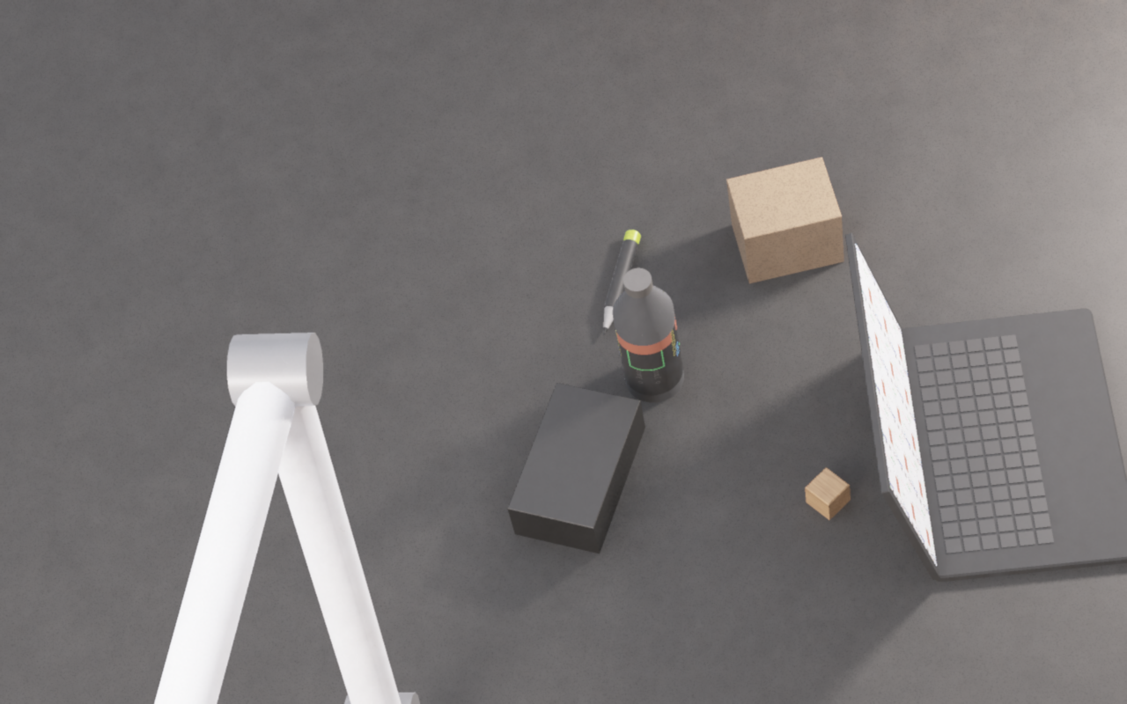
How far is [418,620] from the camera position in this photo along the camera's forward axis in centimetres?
256.1

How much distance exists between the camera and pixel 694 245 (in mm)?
2789

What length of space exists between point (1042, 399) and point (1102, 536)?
0.18 metres

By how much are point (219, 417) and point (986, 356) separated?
2.834 ft

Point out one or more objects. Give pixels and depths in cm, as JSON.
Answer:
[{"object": "bottle", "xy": [647, 339], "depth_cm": 257.3}, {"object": "cube", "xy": [828, 494], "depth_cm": 254.4}]

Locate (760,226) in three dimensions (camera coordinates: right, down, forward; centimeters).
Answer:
(21.9, -14.0, 268.5)

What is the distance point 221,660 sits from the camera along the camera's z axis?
1.89m

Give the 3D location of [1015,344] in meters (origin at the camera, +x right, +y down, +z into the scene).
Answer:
(0.496, -0.008, 2.643)

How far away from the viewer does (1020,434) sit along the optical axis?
8.460ft

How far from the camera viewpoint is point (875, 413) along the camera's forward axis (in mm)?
2399

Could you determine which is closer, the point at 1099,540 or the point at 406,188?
the point at 1099,540

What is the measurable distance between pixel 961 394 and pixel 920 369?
0.06m

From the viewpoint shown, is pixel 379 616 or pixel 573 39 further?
pixel 573 39

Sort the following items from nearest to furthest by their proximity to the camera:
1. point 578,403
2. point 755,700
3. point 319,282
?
point 755,700, point 578,403, point 319,282

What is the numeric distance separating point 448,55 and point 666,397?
59.4cm

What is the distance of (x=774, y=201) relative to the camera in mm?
2702

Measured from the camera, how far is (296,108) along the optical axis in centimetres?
298.5

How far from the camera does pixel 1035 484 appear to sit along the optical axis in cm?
254.2
